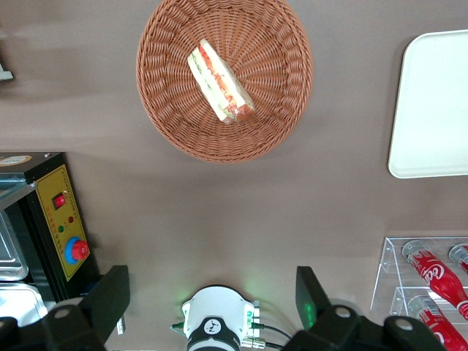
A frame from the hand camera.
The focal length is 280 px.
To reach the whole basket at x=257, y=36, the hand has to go right.
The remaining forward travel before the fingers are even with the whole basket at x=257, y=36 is 35.9 cm.
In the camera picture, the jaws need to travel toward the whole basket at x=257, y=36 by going up.
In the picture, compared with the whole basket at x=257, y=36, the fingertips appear lower.
